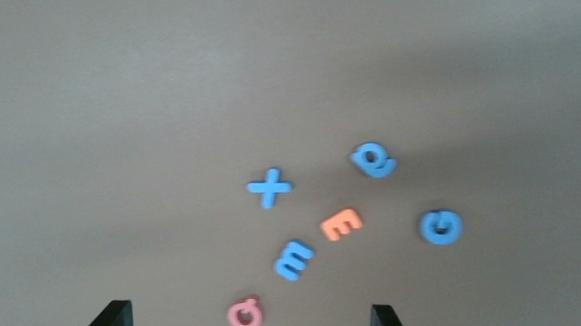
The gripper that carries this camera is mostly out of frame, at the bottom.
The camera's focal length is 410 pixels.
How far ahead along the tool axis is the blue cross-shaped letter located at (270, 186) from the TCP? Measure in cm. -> 20.3 centimeters.
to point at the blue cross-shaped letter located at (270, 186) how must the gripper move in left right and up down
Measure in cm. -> Right 0.4 centimeters; up 3.0 centimeters.
